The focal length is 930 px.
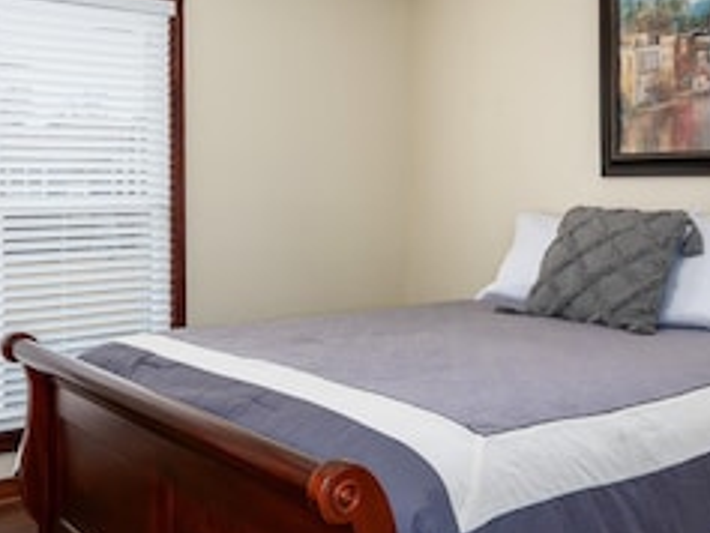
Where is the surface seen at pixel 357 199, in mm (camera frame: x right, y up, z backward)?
(13, 345, -4620)

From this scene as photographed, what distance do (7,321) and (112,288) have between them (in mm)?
448

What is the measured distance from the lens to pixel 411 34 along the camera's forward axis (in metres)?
4.80

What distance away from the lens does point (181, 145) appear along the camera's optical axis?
3.96 meters

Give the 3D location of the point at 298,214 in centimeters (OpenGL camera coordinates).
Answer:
(-27, 26, -439)

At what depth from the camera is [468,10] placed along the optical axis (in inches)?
176

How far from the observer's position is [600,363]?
7.93ft

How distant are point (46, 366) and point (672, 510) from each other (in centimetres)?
165

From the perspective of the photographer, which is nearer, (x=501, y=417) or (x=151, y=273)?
(x=501, y=417)

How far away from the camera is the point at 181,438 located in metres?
2.00

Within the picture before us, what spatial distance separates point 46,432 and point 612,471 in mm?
1655

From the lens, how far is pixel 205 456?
1972mm

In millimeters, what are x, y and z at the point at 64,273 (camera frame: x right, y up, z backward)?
(-1167, -23, -3713)

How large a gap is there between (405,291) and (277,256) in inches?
34.1

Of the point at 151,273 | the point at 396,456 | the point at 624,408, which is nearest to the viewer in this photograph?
the point at 396,456

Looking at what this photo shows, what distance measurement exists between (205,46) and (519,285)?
1.72m

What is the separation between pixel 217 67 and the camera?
4.07 m

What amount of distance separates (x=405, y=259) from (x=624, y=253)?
1871mm

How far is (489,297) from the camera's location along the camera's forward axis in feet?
12.1

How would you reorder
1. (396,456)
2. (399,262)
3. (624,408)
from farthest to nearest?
(399,262) > (624,408) > (396,456)

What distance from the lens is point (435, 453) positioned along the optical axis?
5.59ft

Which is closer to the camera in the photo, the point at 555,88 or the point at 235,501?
the point at 235,501

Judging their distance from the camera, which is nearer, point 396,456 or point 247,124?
point 396,456
